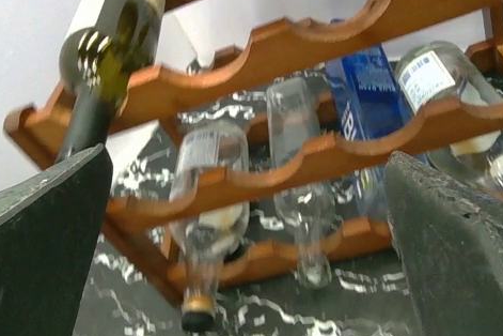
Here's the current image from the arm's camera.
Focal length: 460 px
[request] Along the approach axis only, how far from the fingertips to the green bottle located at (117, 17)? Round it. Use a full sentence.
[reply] For the fingertips to be even with the green bottle located at (117, 17), the arm must advance 21 cm.
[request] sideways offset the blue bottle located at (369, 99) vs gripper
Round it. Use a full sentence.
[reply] The side offset from the fingertips to the blue bottle located at (369, 99) works out to 13 cm right.
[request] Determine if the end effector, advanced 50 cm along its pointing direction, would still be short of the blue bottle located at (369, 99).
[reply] No.
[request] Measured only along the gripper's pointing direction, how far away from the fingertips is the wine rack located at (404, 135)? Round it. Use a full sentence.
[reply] The approach depth from the fingertips to the wine rack located at (404, 135) is about 13 cm.
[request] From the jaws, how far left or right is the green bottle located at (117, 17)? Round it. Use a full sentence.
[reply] The lateral offset of the green bottle located at (117, 17) from the gripper fingertips is 11 cm left.
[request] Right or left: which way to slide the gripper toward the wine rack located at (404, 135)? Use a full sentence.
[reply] The wine rack located at (404, 135) lies to the gripper's right.
